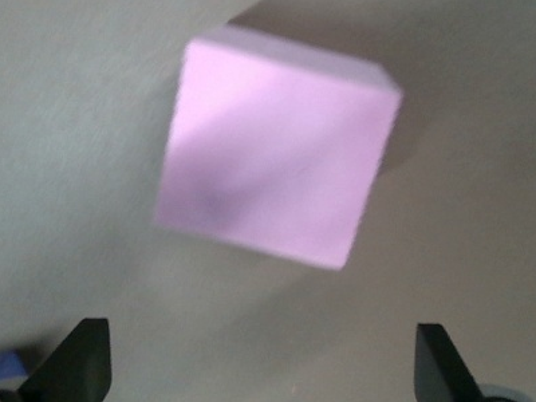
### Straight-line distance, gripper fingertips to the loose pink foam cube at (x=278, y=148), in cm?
6.4

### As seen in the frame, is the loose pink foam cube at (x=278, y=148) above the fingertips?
yes

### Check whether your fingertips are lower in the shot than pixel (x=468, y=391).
no

